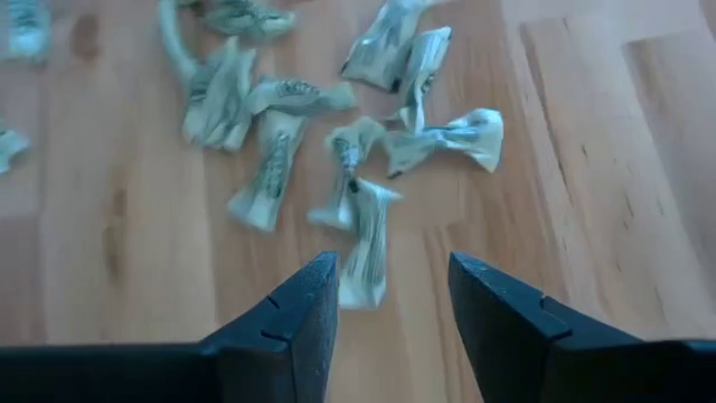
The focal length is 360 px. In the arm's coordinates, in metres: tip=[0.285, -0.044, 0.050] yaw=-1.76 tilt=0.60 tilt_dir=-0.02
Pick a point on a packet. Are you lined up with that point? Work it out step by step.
Packet: at (471, 136)
Where the gripper would land if it went straight down: (398, 273)
Offset right in the image ≈ 0.035 m
Offset up in the image ≈ 0.063 m
Image right, in the arm's axes = (cos(yaw), sin(yaw)) = (cos(-1.76), sin(-1.76)) = (-0.188, -0.982)
Image up, in the arm's axes = (-sin(yaw), cos(yaw)) = (0.982, -0.188)
Move = offset right · image right + offset up · image up = 0.035 · (-0.188, -0.982) + 0.063 · (0.982, -0.188) = (0.055, -0.046) m
Target = tip + move = (0.285, -0.044) + (0.055, -0.046) = (0.340, -0.090) m
Length of the move = √(0.055² + (-0.046)²) = 0.072 m
Lined up (within 0.02 m)? 0.072 ≥ 0.02, so no
